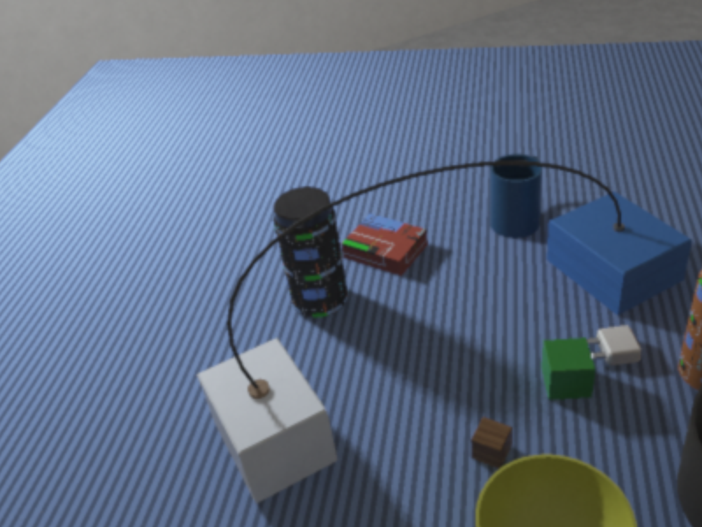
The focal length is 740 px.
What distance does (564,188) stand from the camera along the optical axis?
1.069m

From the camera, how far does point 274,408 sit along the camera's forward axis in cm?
71.1

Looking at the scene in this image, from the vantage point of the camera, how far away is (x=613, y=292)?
2.784 ft

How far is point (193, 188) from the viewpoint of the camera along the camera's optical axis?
1.186 m

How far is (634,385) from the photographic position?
30.70 inches

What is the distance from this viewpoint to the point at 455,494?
707 millimetres

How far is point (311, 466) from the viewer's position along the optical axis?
2.416 ft

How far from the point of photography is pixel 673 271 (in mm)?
867

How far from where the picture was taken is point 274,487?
0.726 m

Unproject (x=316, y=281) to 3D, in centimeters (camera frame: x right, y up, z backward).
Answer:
(-4.0, -2.2, -87.7)

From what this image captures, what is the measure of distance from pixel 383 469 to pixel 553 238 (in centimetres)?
36.8

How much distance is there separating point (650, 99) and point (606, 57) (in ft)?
0.587

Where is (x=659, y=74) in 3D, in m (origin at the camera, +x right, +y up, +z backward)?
(0.547, 0.335, -1.301)

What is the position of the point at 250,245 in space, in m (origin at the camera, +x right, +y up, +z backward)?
(-0.142, 0.026, -1.053)
